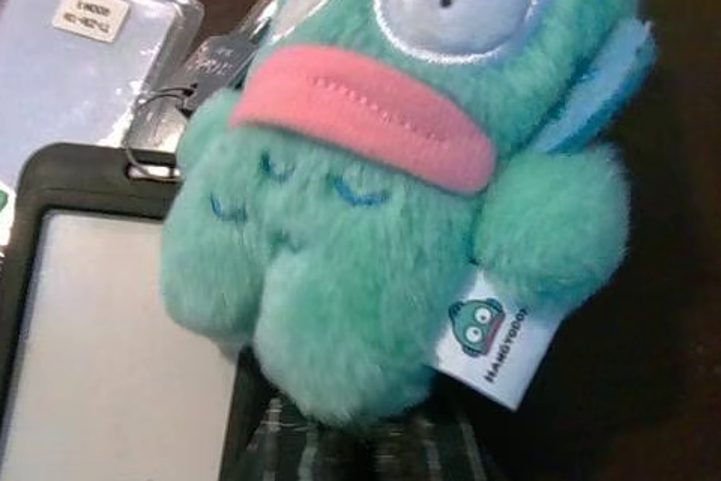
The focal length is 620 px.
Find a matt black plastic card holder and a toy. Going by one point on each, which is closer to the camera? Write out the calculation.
Matt black plastic card holder: at (104, 424), depth ≈ 10.8 cm
Toy: at (386, 182), depth ≈ 7.9 cm
Compare the depths: 7.9 < 10.8
Closer: toy
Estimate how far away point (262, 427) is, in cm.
8.1
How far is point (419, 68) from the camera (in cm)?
7.9
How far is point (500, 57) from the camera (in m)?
0.080
